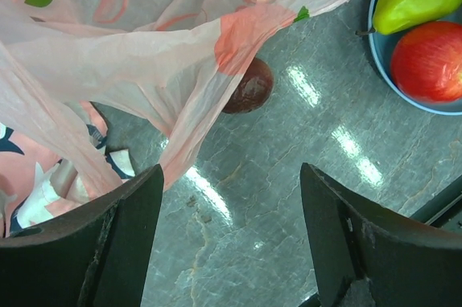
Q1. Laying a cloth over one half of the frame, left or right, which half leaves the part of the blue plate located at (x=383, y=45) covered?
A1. Right

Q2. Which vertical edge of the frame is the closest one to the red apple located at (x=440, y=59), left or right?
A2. Right

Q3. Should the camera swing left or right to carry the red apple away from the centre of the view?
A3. Left

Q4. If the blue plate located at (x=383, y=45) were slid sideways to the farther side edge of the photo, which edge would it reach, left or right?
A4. Left

